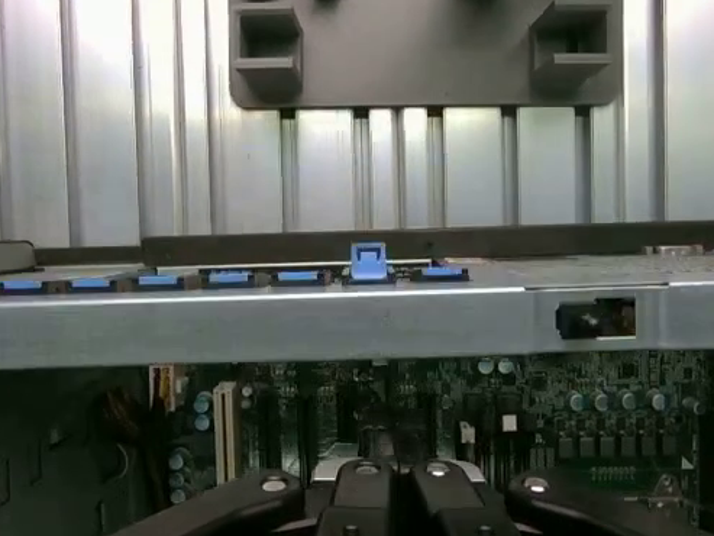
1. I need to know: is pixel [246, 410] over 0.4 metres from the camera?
No
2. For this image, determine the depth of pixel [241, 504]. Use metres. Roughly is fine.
0.10 metres or so.
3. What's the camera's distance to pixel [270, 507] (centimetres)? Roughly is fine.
The depth is 10 centimetres.
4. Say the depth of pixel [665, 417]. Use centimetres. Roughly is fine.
Estimated at 29 centimetres.
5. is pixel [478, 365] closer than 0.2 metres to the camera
No
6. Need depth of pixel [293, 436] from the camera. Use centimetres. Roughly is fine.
Roughly 30 centimetres from the viewpoint.
